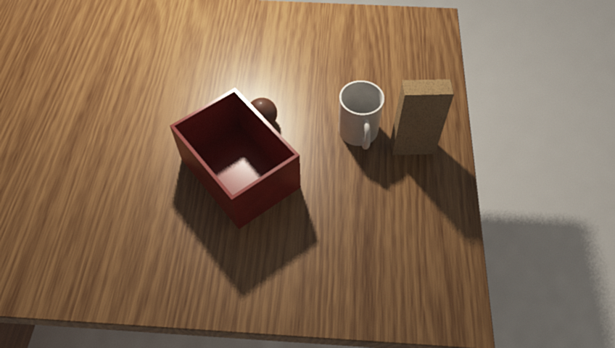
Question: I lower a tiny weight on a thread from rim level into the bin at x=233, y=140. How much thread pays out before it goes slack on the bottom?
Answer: ~0.093 m

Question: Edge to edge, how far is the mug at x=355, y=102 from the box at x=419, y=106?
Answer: ~0.025 m

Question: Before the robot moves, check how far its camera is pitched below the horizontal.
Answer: ~57°

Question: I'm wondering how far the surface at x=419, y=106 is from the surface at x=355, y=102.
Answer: ~0.162 m

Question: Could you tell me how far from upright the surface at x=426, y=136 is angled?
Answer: ~0°

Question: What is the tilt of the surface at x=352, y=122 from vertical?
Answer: ~1°

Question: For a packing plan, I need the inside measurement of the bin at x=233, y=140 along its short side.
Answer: ~0.120 m

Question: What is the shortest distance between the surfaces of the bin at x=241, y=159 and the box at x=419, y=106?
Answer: ~0.177 m

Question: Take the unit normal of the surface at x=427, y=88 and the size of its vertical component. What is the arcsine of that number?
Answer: ~90°

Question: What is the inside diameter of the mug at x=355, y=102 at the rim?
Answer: ~0.071 m

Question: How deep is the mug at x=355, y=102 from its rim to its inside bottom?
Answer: ~0.087 m

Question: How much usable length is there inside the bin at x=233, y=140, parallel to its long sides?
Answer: ~0.170 m

